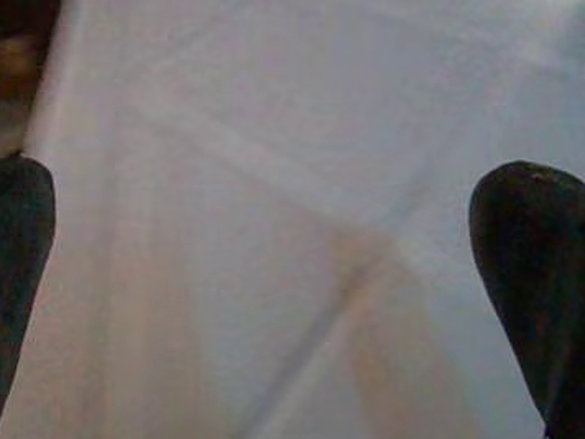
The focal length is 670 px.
In three-dimensional space, how far apart are point (237, 255) and point (378, 155), in cm?
Roughly 6 cm.
depth of point (372, 13)
Give it in cm.
Roughly 28 cm.
So how far is point (20, 323) from point (347, 132), in cm?
Roughly 15 cm.
What depth does the camera see point (350, 69) at, in cm?
Roughly 25 cm.
